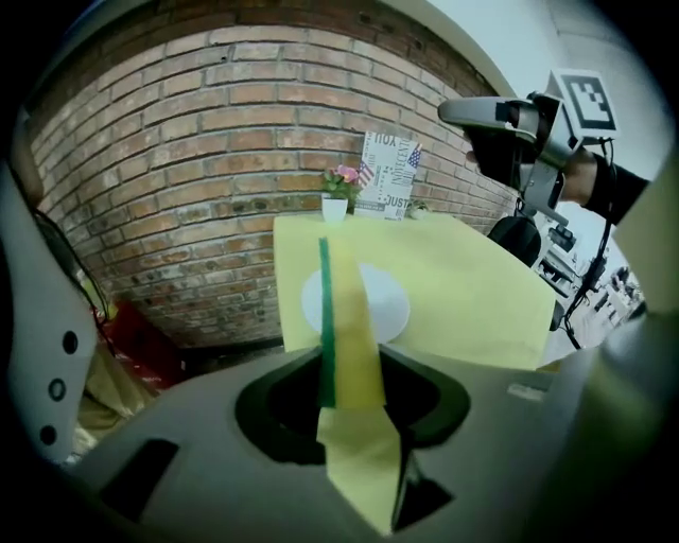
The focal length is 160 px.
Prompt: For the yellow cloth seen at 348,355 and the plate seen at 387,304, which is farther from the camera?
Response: The plate

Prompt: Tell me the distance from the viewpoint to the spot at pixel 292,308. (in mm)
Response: Approximately 214 mm

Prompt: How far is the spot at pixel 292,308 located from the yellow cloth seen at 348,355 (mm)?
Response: Approximately 142 mm

